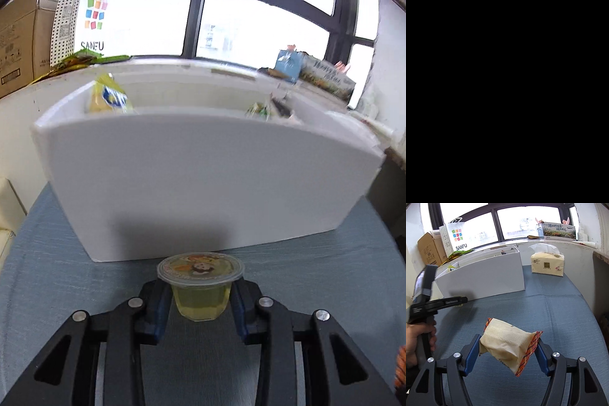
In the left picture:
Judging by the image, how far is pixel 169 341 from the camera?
0.352 feet

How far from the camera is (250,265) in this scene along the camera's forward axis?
0.534 ft

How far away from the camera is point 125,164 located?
0.283ft

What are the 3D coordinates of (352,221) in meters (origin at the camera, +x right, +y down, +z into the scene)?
(0.233, 0.025, 0.233)

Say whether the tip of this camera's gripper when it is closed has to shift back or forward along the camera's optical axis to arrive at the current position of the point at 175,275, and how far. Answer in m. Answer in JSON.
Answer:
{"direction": "back", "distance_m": 0.035}

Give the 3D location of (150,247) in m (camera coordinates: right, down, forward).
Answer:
(-0.041, 0.034, 0.142)

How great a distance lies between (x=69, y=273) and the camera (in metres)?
0.13

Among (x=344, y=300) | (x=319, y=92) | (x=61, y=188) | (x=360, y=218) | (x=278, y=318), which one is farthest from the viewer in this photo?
(x=319, y=92)

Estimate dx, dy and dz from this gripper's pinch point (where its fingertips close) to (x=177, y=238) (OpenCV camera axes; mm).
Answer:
(-17, -18, 12)

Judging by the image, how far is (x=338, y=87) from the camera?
0.55 meters

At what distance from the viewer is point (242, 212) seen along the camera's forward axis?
0.442 feet

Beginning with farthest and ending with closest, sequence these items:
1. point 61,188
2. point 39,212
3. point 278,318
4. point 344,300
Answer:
point 39,212 > point 344,300 > point 61,188 > point 278,318

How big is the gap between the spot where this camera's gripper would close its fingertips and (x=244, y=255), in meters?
0.06

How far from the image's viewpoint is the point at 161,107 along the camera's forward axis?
251 mm

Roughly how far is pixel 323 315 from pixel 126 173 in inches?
4.54

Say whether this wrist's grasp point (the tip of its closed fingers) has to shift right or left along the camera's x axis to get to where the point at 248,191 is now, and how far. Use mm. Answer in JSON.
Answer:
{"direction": "right", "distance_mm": 31}

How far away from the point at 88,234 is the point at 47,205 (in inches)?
5.05

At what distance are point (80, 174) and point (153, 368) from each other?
0.13 metres

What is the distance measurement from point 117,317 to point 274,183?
11.7 centimetres

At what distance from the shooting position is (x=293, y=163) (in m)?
0.11

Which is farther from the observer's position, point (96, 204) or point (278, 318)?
point (96, 204)

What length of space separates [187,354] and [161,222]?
9.5cm

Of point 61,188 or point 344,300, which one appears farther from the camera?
point 344,300

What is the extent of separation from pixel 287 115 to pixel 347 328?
273mm

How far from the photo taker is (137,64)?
0.910 feet

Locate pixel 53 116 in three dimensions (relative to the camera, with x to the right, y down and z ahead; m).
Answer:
(-0.081, -0.049, 0.073)

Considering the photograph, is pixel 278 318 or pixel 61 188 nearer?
pixel 278 318
